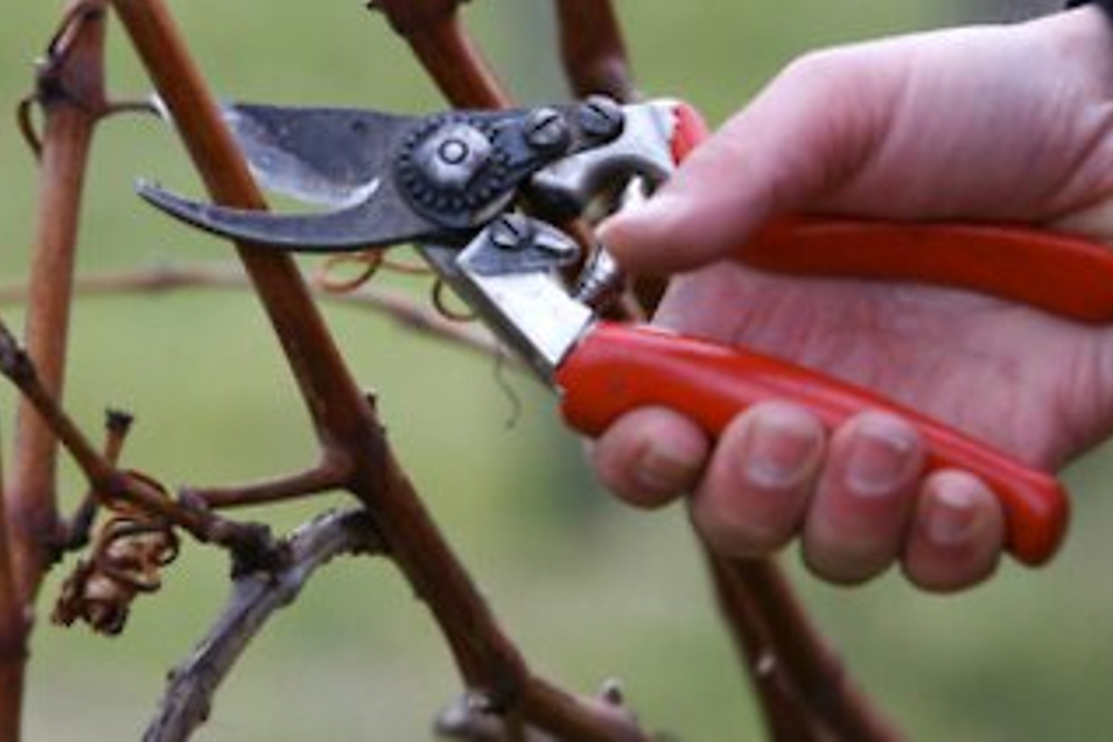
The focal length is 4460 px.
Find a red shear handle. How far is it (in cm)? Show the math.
Location: (761, 379)
Edges: (575, 348), (1069, 505)
Size in the image = √((1069 − 575)² + (505 − 348)²) = 518 px
True size ≈ 10.6 cm
Depth = focal length × true size / size in the image = 4460 × 10.6 / 518 = 91.3 cm
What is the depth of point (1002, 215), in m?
0.99
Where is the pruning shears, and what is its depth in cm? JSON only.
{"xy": [565, 323], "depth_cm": 92.0}
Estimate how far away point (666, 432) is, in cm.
91.0
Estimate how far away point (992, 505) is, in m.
0.90
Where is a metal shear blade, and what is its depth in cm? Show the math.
Location: (386, 173)
Edges: (148, 201), (617, 131)
Size in the image = √((617 − 148)² + (201 − 131)²) = 474 px
True size ≈ 10.0 cm
Depth = focal length × true size / size in the image = 4460 × 10.0 / 474 = 94.1 cm
